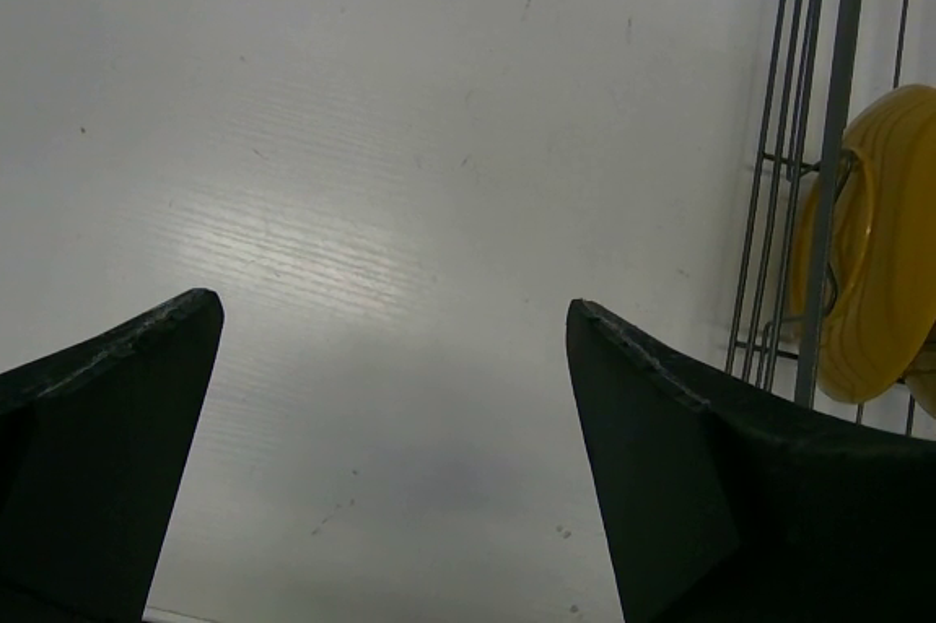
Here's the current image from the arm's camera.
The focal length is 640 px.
<question>Along the direction of approach, how far does the yellow plate at (887, 249) lie ahead of the tips?</question>
<answer>About 7.6 centimetres</answer>
<question>To grab the yellow plate at (887, 249), do I steer left or right?</question>
<answer>Right</answer>
